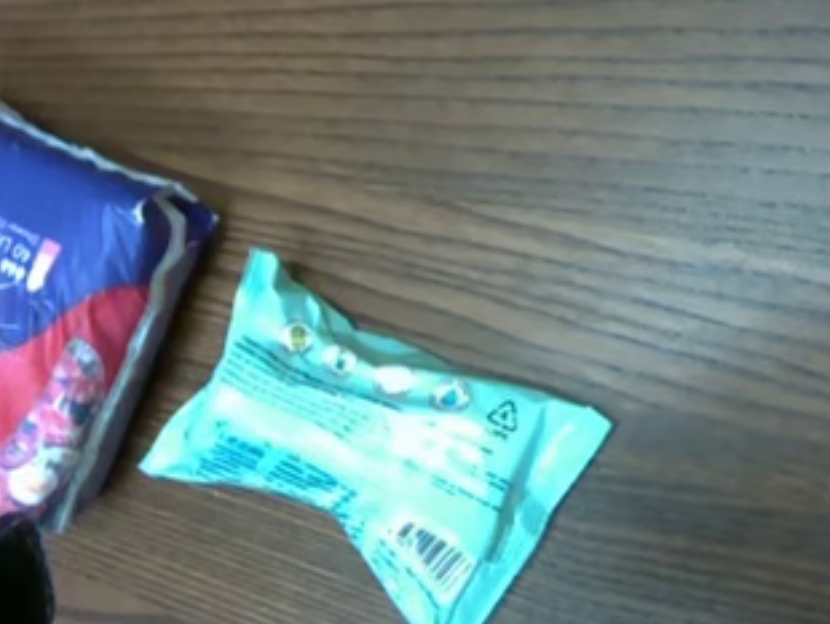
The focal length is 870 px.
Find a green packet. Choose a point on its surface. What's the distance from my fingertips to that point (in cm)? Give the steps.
Where the fingertips would meet: pixel (461, 564), depth ≈ 9.5 cm
Green packet: pixel (338, 421), depth ≈ 26.3 cm
Ahead = object depth - fingertip depth = 26.3 - 9.5 = 16.8 cm
Right of the fingertips ≈ -3.8 cm
Down from the fingertips ≈ 1.9 cm
Straight-line distance = sqrt(ahead^2 + right^2 + down^2) = sqrt(16.8^2 + (-3.8)^2 + 1.9^2) = 17.3 cm
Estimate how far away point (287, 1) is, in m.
0.322
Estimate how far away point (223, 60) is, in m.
0.327
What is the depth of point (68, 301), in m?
0.265
